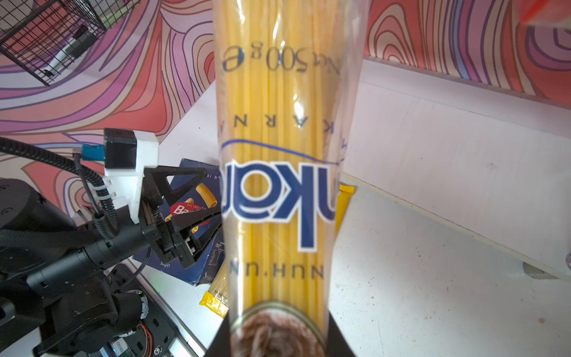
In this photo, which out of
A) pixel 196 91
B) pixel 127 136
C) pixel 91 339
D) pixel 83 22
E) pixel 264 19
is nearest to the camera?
pixel 264 19

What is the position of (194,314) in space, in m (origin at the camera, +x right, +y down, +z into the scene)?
(-0.147, 0.236, 0.369)

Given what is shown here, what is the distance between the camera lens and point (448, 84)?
0.47 metres

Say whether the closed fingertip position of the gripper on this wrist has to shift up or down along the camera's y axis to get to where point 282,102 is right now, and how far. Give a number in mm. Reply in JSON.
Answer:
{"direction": "up", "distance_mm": 70}

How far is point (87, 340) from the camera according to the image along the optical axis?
0.27 metres

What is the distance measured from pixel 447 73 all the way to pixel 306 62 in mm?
633

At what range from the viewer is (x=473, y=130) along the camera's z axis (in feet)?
1.10

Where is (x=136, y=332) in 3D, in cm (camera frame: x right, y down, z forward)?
(-25.3, 26.6, 36.7)

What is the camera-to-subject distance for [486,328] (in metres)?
0.29

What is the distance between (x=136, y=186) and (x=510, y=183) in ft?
1.65

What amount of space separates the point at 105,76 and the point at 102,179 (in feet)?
1.28

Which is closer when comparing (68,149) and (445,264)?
(445,264)

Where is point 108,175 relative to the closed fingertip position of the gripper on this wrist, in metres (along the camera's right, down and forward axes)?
(-0.161, -0.053, 0.101)

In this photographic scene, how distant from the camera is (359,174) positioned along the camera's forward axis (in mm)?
344

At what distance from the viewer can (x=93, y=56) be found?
16.87 inches

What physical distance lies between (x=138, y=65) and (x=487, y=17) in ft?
2.49

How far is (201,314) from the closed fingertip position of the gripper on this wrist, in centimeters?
35.4

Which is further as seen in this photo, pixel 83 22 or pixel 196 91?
pixel 196 91

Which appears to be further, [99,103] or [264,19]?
[99,103]

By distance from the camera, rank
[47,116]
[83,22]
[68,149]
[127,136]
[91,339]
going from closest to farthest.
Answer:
[127,136], [91,339], [83,22], [47,116], [68,149]

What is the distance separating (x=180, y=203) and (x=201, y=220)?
0.589 feet

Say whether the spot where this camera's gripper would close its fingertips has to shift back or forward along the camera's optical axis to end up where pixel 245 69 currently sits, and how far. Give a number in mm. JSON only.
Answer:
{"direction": "back", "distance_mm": 39}

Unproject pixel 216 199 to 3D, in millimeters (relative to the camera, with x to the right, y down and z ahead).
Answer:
(-108, 39, 379)

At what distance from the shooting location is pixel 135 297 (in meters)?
0.37

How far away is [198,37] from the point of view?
0.59m

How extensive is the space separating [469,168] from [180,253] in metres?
0.43

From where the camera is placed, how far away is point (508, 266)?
0.31m
